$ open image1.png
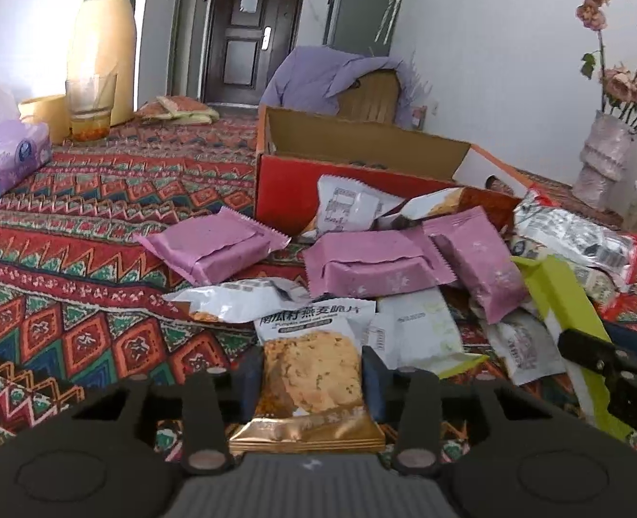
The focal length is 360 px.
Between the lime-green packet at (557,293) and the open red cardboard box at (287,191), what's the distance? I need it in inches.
8 in
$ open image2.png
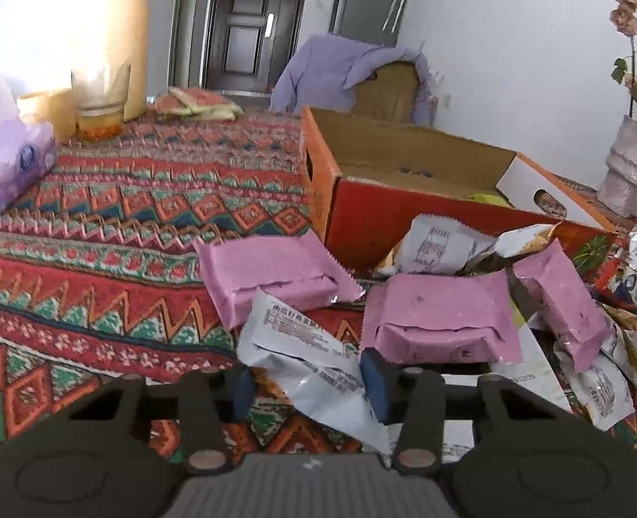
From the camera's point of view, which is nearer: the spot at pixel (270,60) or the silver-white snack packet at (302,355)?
The silver-white snack packet at (302,355)
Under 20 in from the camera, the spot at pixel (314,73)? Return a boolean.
False
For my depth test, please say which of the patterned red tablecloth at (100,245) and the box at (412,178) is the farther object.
The box
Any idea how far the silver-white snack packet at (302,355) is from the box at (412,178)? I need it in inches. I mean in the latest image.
15 in
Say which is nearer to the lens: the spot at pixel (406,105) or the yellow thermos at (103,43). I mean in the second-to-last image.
The yellow thermos at (103,43)
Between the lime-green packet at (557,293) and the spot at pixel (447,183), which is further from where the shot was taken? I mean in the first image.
The spot at pixel (447,183)
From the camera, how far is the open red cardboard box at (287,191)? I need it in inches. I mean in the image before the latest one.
11 in
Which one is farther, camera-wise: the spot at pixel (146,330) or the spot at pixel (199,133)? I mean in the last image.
The spot at pixel (199,133)
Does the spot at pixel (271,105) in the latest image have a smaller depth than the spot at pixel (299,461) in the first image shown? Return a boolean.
False
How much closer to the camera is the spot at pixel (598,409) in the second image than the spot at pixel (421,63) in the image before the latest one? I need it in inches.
76 in
